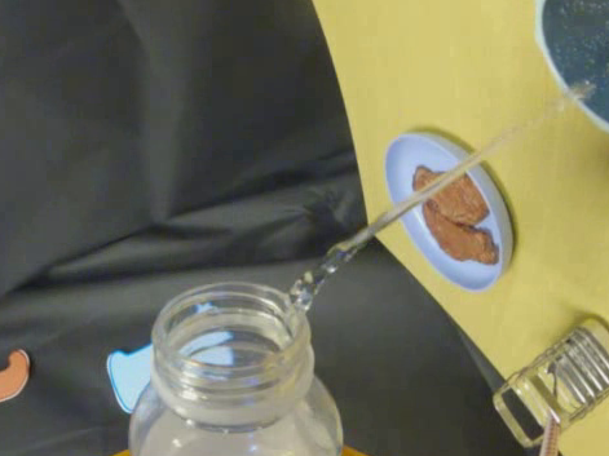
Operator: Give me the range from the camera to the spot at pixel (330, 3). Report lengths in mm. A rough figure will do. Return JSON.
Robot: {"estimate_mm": 440}
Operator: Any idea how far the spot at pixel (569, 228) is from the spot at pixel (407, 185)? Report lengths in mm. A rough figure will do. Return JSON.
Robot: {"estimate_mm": 228}
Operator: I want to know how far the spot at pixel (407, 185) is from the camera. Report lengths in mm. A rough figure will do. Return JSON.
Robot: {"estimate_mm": 501}
